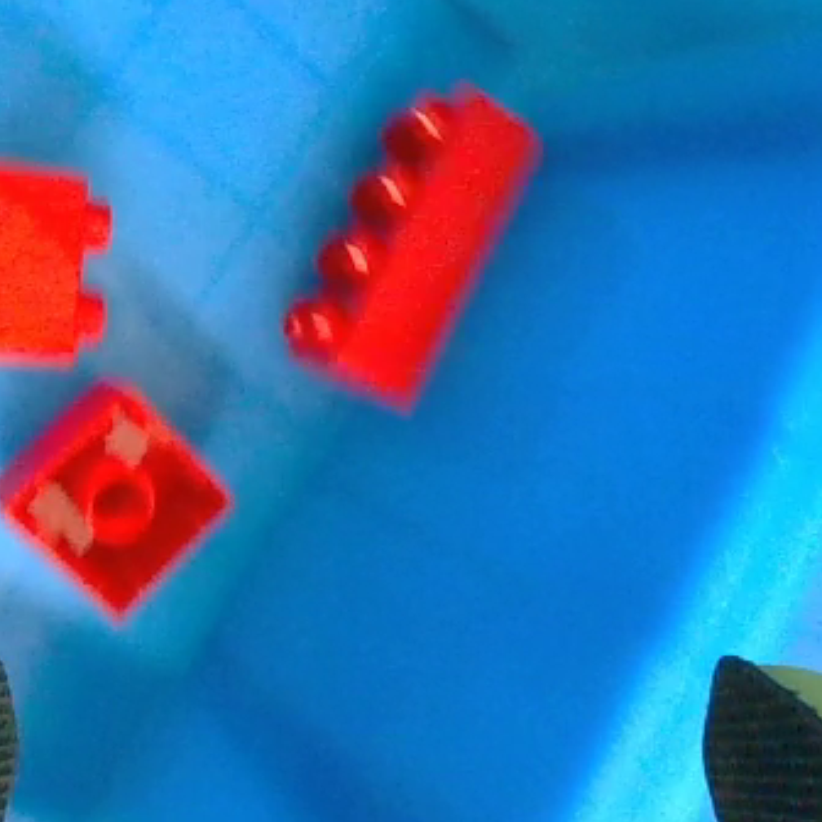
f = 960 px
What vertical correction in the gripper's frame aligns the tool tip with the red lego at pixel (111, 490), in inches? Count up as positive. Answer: -1.3
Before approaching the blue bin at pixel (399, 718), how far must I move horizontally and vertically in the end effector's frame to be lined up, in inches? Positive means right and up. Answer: (0.3, -2.0)
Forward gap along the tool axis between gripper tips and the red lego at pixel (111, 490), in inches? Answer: 3.3
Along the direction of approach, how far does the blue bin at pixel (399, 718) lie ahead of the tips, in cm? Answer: 4.4
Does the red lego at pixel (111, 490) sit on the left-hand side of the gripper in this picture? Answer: Yes.
